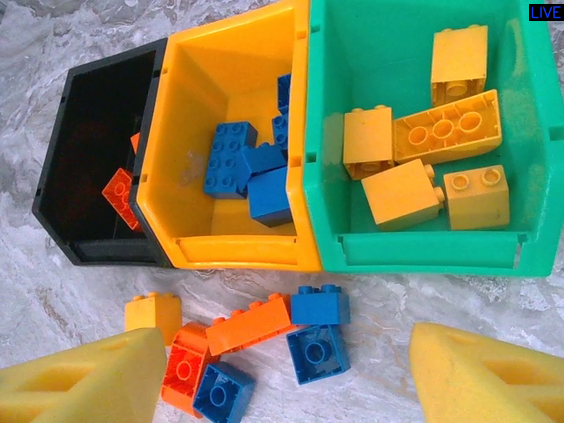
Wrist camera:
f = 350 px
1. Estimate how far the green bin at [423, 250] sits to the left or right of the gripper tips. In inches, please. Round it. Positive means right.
+3
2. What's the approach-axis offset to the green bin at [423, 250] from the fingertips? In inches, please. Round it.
4
